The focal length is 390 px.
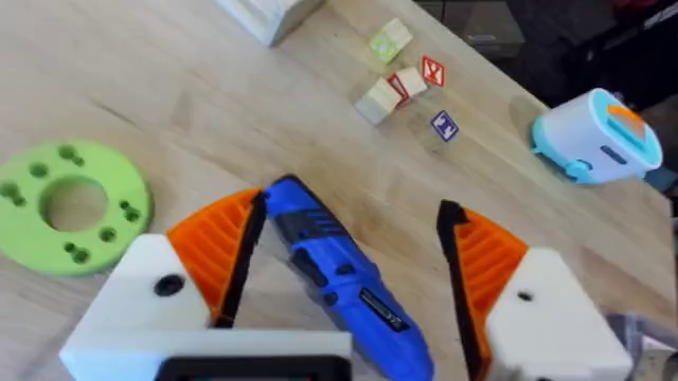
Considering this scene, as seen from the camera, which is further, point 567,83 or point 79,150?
point 567,83

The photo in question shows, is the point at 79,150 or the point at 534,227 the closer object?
the point at 79,150

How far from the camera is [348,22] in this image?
42.8 cm

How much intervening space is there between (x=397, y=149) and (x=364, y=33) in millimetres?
139

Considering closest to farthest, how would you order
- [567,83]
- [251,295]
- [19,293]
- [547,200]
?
[19,293]
[251,295]
[547,200]
[567,83]

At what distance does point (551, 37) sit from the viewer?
2.346 meters

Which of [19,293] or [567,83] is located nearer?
[19,293]

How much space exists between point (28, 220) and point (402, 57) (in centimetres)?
37.8

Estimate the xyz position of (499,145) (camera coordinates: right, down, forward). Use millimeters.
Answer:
(195, -49, 486)

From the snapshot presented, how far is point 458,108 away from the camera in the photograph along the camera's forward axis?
18.53 inches

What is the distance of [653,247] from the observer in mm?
576

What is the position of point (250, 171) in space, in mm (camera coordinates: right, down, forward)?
(-79, -11, 331)

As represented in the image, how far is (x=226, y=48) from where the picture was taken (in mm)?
352

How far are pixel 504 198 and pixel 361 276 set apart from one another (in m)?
0.246

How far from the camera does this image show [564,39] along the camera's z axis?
7.885 ft

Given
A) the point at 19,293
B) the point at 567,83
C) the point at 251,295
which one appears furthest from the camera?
the point at 567,83

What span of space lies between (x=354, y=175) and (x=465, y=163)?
151mm

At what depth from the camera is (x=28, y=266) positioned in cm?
23.4

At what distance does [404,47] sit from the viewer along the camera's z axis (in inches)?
18.04

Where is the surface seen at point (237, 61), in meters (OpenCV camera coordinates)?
(-0.096, -0.112, 0.353)

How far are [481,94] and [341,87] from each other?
20.5 cm

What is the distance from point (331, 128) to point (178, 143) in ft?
0.459

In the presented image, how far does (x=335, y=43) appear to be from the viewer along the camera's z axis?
411 millimetres
